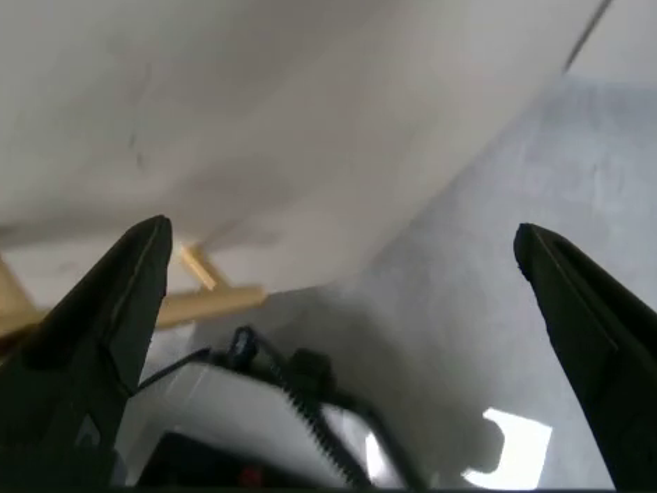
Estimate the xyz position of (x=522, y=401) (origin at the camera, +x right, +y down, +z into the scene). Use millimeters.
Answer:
(284, 228, 680)

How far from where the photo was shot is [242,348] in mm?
579

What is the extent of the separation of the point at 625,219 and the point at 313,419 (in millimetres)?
533

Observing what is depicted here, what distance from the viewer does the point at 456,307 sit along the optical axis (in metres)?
0.706

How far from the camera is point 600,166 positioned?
68.8 cm

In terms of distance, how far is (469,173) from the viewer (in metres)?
0.717

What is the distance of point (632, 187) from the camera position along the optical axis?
67.9 centimetres

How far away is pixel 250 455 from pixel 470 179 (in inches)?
19.91

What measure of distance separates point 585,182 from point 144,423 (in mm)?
708

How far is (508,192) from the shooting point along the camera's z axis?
0.707m

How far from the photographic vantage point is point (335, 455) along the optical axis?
1.642 ft

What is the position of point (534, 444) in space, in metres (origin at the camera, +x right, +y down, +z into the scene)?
(0.301, 0.290, 0.676)

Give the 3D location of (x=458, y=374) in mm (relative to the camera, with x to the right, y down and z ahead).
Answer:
(196, 195, 701)

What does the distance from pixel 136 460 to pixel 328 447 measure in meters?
0.271

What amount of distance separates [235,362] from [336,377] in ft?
0.746

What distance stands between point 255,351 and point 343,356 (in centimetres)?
20.3

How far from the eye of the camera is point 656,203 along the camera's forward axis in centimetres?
67.2

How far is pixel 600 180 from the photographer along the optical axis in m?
0.688
